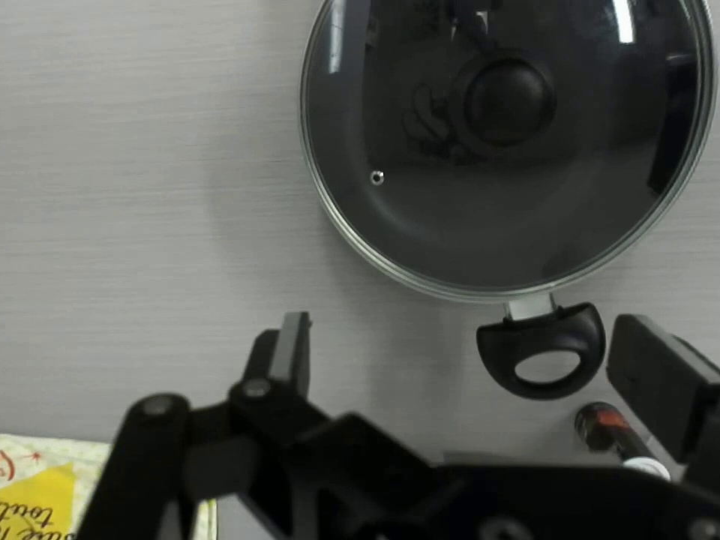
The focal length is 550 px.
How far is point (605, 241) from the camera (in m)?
0.371
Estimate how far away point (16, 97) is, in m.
0.490
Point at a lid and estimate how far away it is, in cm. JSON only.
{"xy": [488, 226], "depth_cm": 43.1}
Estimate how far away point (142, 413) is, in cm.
10.4
